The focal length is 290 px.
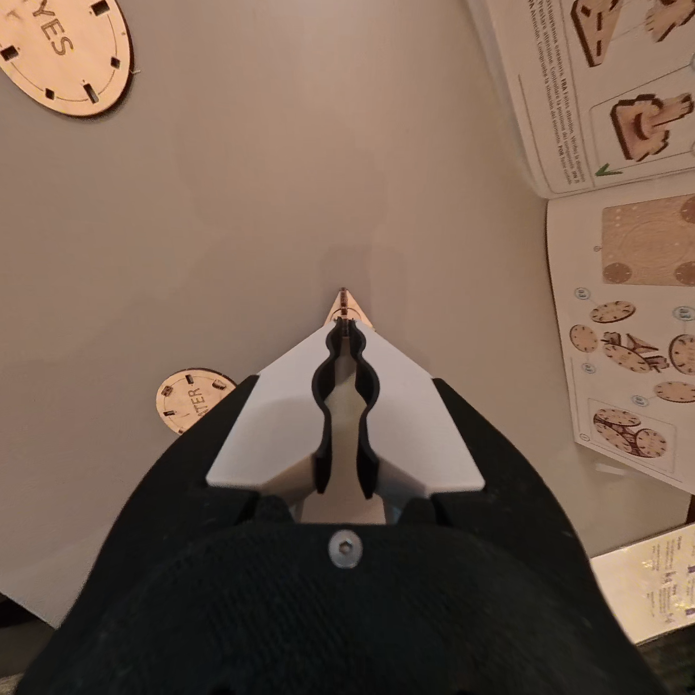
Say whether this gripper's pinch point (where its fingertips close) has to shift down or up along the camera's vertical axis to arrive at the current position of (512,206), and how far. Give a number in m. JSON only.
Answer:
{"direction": "up", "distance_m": 0.061}

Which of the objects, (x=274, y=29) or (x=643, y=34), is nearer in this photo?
(x=643, y=34)

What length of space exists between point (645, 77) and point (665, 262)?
7.1 centimetres

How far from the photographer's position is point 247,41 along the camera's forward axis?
122 millimetres

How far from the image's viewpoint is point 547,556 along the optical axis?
0.052 meters

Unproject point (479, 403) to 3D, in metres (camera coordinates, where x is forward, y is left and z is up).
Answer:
(0.205, -0.093, -0.040)

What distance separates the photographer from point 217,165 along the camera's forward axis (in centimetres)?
13.8

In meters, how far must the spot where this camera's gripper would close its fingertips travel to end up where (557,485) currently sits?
0.238

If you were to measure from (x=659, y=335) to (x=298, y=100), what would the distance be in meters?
0.204

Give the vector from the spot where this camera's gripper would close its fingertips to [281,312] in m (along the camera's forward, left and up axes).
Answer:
(0.015, 0.038, 0.006)

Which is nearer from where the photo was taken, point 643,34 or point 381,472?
point 381,472

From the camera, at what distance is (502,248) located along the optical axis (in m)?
0.165

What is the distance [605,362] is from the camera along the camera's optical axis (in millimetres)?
173

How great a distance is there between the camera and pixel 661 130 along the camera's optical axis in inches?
4.12

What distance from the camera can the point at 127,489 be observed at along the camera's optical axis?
0.678 ft

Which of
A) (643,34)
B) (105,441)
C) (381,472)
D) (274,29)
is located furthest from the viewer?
(105,441)

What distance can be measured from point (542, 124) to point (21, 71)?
21.9cm

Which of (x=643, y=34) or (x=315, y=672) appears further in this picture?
(x=643, y=34)

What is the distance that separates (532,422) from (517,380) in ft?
0.137

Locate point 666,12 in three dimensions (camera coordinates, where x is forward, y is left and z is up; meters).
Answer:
(0.088, -0.096, 0.101)

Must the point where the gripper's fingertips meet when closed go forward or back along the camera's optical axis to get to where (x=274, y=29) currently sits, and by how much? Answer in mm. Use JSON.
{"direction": "back", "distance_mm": 32}

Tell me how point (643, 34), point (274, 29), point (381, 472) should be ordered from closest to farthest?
1. point (381, 472)
2. point (643, 34)
3. point (274, 29)

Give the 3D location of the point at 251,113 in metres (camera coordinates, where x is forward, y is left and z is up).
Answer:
(0.131, 0.043, 0.105)

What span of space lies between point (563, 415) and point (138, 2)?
32.1 cm

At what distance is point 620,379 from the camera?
0.171 metres

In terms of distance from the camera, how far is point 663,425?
0.165 m

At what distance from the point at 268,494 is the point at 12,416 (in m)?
0.219
